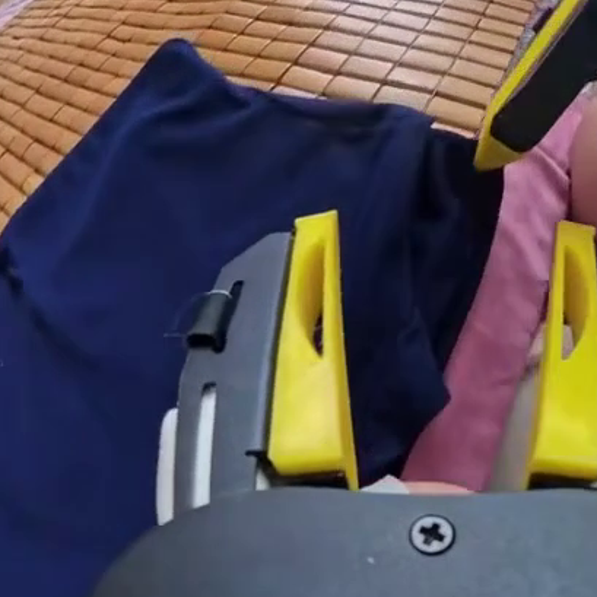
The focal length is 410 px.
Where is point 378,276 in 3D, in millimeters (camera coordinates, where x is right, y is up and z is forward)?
(42, 11, 215)

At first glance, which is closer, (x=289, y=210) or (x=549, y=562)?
(x=549, y=562)

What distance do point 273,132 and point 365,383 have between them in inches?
7.18

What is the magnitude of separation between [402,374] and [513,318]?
86 millimetres

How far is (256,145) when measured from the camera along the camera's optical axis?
281 millimetres

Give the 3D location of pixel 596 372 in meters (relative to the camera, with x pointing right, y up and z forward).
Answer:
(0.054, -0.017, 0.064)

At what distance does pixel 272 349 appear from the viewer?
86 mm

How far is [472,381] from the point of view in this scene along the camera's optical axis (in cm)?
21.7

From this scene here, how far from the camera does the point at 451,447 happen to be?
0.688 feet

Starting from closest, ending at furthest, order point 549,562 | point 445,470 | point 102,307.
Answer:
point 549,562
point 445,470
point 102,307

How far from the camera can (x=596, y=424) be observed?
58 millimetres

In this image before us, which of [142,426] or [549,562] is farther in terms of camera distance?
[142,426]

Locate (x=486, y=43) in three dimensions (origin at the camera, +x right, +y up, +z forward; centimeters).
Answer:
(14.8, 21.5, 27.5)

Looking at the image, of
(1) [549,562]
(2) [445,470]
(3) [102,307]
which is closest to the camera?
(1) [549,562]

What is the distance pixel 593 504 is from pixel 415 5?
0.416 m

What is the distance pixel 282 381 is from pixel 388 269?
0.147 metres

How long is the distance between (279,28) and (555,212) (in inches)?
12.08

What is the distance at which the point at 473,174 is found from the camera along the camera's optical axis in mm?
219

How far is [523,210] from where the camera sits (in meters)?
0.234

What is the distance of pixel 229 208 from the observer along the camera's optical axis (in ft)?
0.878

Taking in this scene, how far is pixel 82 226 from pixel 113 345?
0.333 ft

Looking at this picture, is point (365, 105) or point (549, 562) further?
point (365, 105)

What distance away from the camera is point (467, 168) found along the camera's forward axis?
0.220 meters
